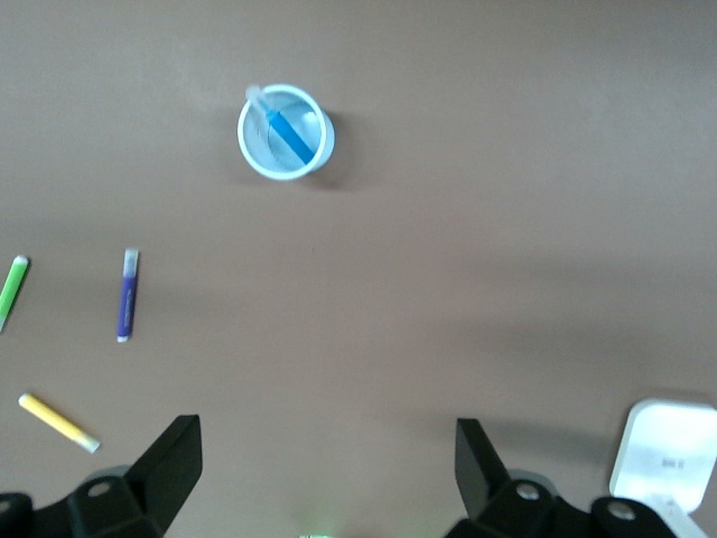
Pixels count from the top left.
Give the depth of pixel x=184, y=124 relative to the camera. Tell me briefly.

Pixel x=184, y=124 is at a depth of 532 mm.

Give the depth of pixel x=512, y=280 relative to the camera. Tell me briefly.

Pixel x=512, y=280 is at a depth of 553 mm.

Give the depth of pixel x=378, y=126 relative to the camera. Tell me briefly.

Pixel x=378, y=126 is at a depth of 517 mm.

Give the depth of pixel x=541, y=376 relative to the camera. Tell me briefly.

Pixel x=541, y=376 is at a depth of 583 mm.

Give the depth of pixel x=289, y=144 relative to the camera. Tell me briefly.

Pixel x=289, y=144 is at a depth of 474 mm.

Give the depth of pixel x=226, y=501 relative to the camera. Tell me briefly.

Pixel x=226, y=501 is at a depth of 669 mm.

